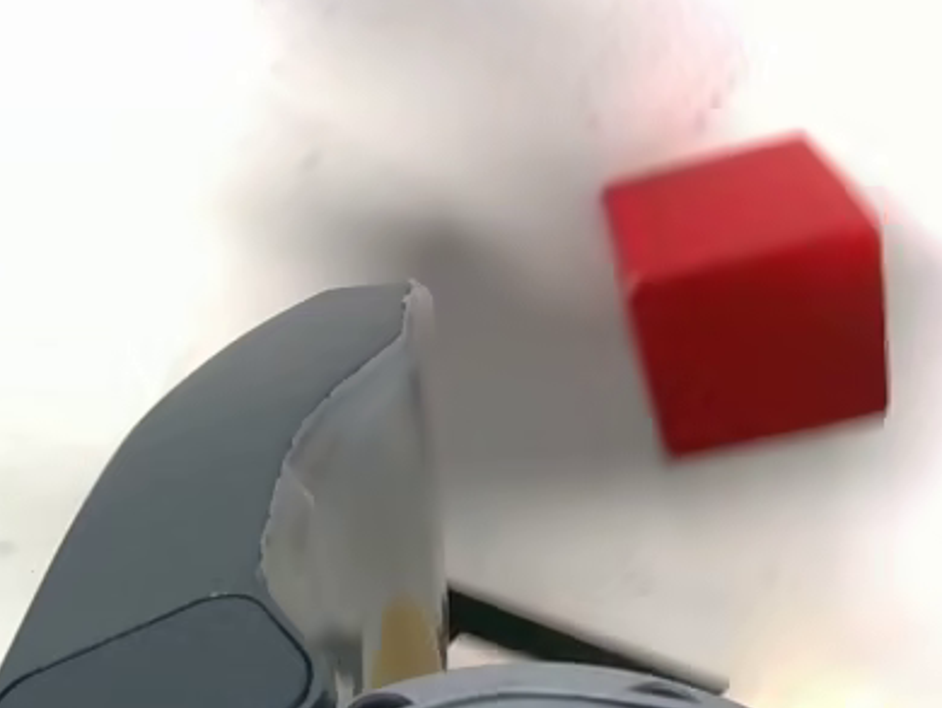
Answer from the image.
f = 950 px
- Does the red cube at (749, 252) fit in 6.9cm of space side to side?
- yes
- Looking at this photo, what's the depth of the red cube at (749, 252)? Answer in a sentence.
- I'd estimate 14.7cm.
